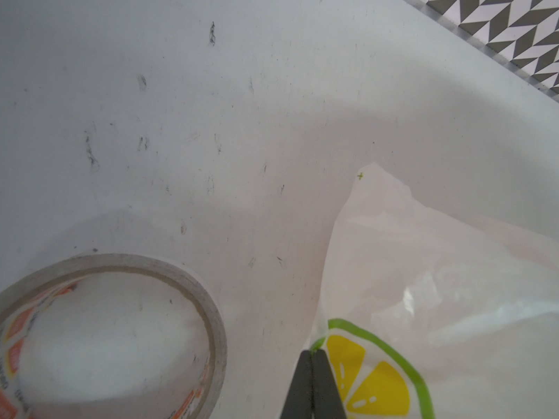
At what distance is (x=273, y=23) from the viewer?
177 mm

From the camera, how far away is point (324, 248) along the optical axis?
160 millimetres

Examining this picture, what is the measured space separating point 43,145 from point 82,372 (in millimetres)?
101

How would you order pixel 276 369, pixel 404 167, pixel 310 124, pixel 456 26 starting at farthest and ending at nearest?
pixel 456 26, pixel 404 167, pixel 310 124, pixel 276 369

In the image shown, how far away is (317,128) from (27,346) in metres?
0.187

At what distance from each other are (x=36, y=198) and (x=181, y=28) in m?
0.116

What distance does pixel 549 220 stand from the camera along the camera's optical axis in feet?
0.844

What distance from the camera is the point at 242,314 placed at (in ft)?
0.454

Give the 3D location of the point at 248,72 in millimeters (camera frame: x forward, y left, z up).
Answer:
(164, 19, 84)

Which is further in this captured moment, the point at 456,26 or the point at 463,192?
the point at 456,26

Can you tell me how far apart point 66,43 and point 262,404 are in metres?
0.208

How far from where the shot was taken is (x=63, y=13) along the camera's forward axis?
0.139 metres

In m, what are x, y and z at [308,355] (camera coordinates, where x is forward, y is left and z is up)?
(0.081, -0.011, -0.049)

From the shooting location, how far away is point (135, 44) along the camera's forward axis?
0.147 m

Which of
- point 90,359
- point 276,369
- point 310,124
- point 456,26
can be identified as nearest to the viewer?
point 90,359

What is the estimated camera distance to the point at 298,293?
0.493 ft

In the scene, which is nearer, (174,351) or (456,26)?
(174,351)

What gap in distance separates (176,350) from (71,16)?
16.9cm

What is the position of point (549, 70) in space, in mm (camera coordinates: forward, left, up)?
(281, -351, 172)

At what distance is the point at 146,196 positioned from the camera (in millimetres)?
134

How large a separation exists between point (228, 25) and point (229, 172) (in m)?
0.093

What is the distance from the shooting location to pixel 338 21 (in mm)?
196

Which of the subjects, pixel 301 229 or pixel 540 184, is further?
pixel 540 184
